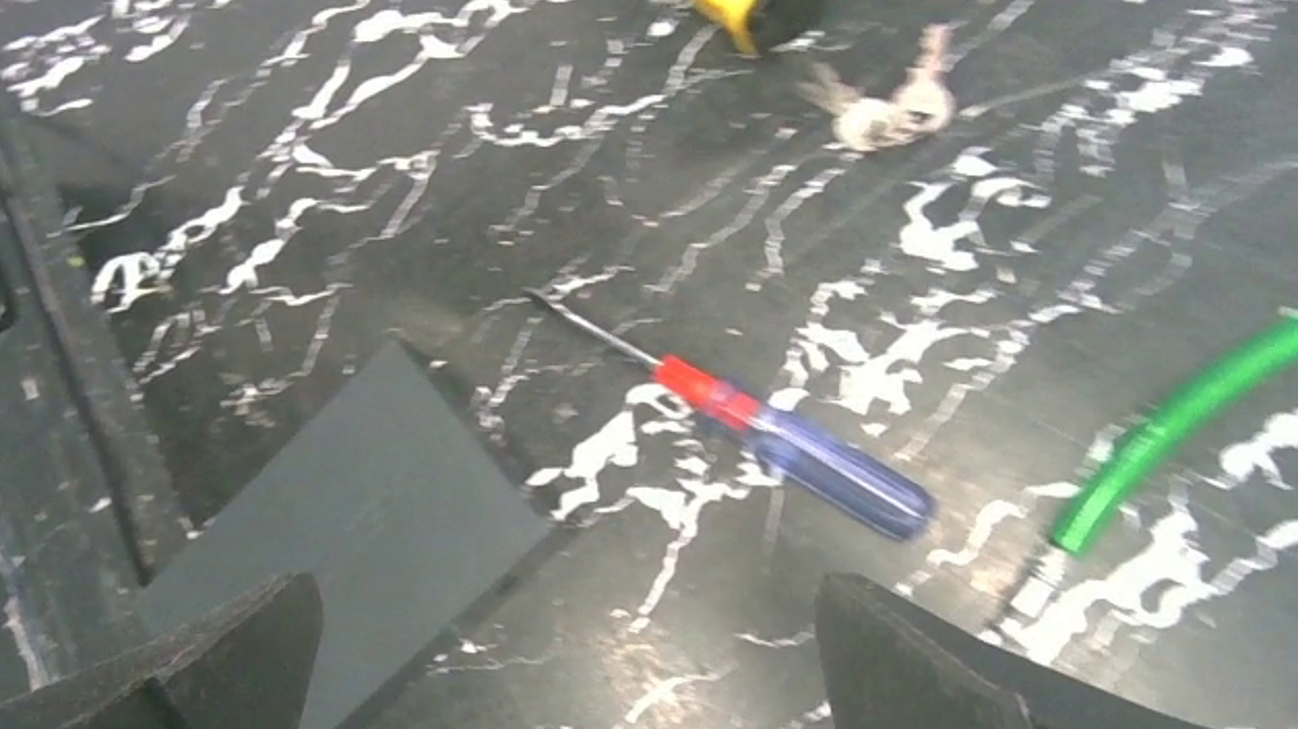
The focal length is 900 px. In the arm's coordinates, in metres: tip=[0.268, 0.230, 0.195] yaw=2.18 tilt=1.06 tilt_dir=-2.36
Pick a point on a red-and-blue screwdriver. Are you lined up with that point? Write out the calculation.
Red-and-blue screwdriver: at (805, 455)
Spot straight below the gripper: (702, 602)
Error right in the picture: about 0.039 m
Error up in the picture: about 0.047 m
Picture right, in the arm's axes = (cos(yaw), sin(yaw)) = (cos(2.18), sin(2.18)) = (-0.572, 0.820)
Picture up, in the arm's axes = (-sin(yaw), cos(yaw)) = (-0.820, -0.572)
Move = error right * picture right + error up * picture up = 0.039 * (-0.572, 0.820) + 0.047 * (-0.820, -0.572) = (-0.061, 0.005) m
New position = tip + move = (0.268, 0.230) + (-0.061, 0.005) = (0.207, 0.235) m
Distance to move = sqrt((-0.061)^2 + 0.005^2) = 0.061 m
Lined up (within 0.02 m)? 0.061 >= 0.02, so no
